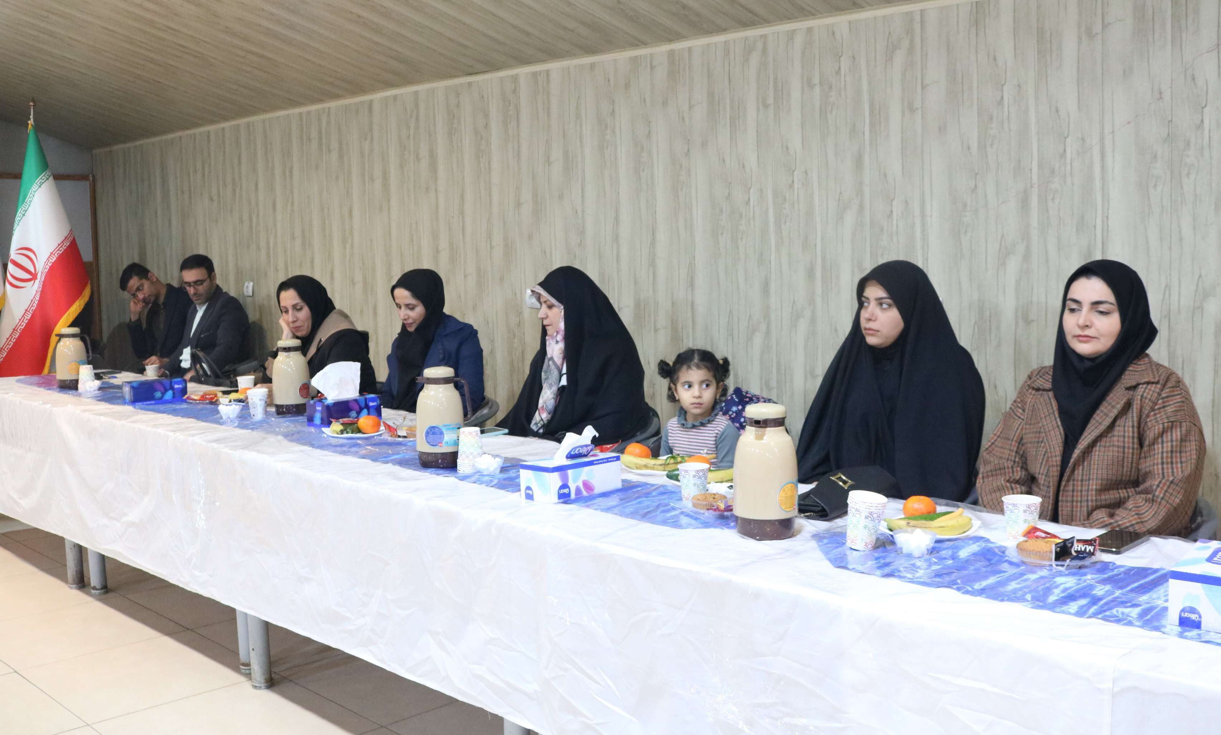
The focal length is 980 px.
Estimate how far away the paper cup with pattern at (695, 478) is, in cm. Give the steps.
Edge pixels: (689, 461), (689, 501)
Actual span ≈ 8.5 cm
Apparent span = 501 - 461 = 40 px
Depth = focal length * actual span / apparent span = 980 * 8.5 / 40 = 208.2 cm
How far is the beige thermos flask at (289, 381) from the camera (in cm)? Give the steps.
Edge pixels: (284, 339), (295, 414)
Actual span ≈ 25.3 cm
Apparent span = sqrt((295 - 284)^2 + (414 - 339)^2) = 76 px
Depth = focal length * actual span / apparent span = 980 * 25.3 / 76 = 326.2 cm
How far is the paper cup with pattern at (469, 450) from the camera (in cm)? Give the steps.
Edge pixels: (471, 426), (468, 473)
Actual span ≈ 11.3 cm
Apparent span = sqrt((471 - 468)^2 + (473 - 426)^2) = 47 px
Depth = focal length * actual span / apparent span = 980 * 11.3 / 47 = 235.6 cm
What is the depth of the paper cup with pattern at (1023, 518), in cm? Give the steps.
Edge pixels: (1018, 494), (1018, 540)
Actual span ≈ 8.2 cm
Apparent span = 540 - 494 = 46 px
Depth = focal length * actual span / apparent span = 980 * 8.2 / 46 = 174.7 cm
